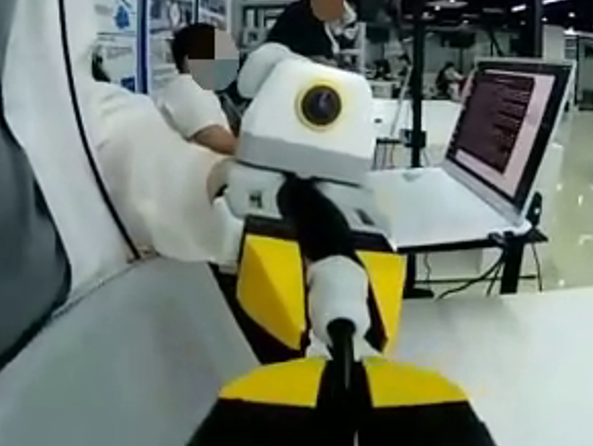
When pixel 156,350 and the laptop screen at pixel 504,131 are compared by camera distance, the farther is the laptop screen at pixel 504,131.
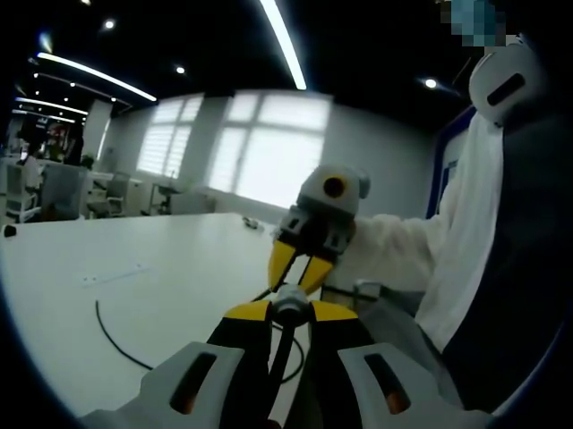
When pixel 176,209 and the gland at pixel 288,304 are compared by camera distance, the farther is pixel 176,209.
